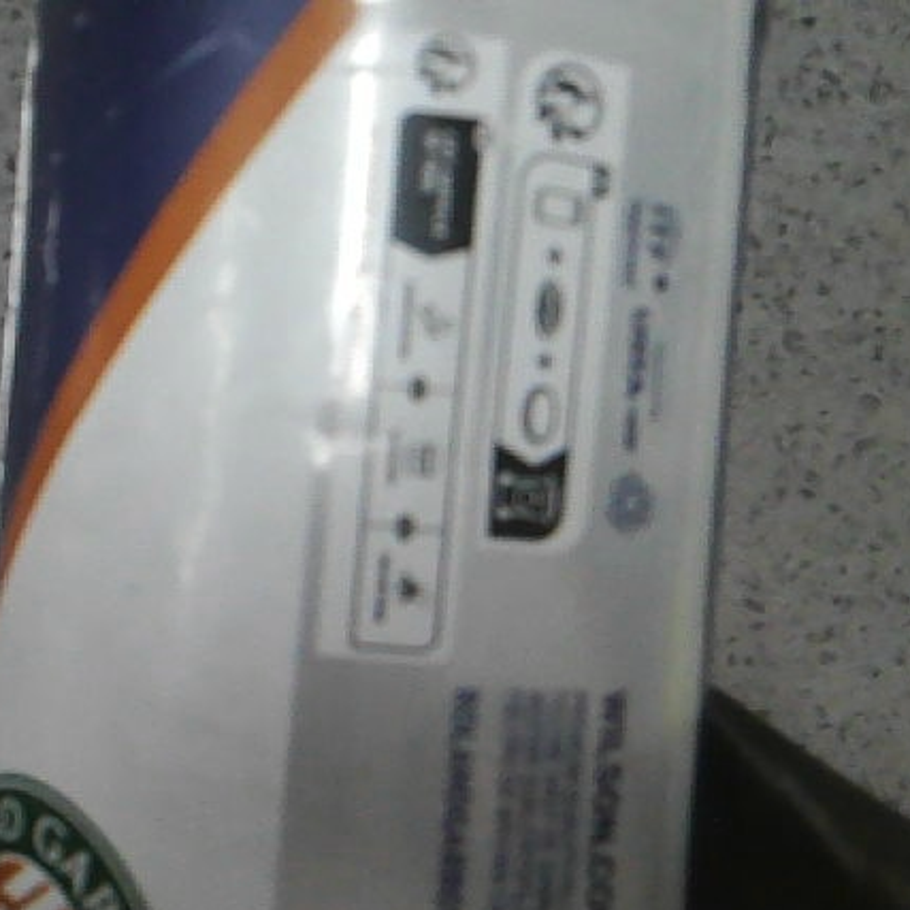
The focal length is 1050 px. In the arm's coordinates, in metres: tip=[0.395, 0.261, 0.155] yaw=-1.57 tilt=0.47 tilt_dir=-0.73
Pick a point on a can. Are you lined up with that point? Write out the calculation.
Can: at (337, 693)
Where the gripper would land: (341, 774)
Offset right in the image ≈ -0.014 m
Offset up in the image ≈ 0.018 m
Image right, in the arm's axes = (cos(yaw), sin(yaw)) = (cos(-1.57), sin(-1.57)) = (0.001, -1.000)
Image up, in the arm's axes = (-sin(yaw), cos(yaw)) = (1.000, 0.001)
Move = offset right × image right + offset up × image up = -0.014 × (0.001, -1.000) + 0.018 × (1.000, 0.001) = (0.018, 0.014) m
Goal = tip + move = (0.395, 0.261) + (0.018, 0.014) = (0.413, 0.275) m
Length of the move = √(0.018² + 0.014²) = 0.023 m
Lined up (within 0.02 m)? 0.023 ≥ 0.02, so no
